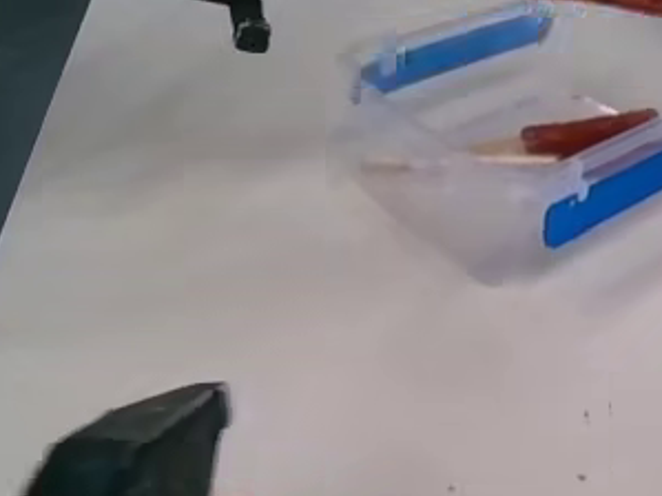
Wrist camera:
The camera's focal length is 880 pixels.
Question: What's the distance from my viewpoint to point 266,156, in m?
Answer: 0.482 metres

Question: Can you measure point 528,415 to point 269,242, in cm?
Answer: 15.2 centimetres

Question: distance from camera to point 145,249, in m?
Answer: 0.421 metres

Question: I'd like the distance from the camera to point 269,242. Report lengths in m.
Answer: 0.428 metres

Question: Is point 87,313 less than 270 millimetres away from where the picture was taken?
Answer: no

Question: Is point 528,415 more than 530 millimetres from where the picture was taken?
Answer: no

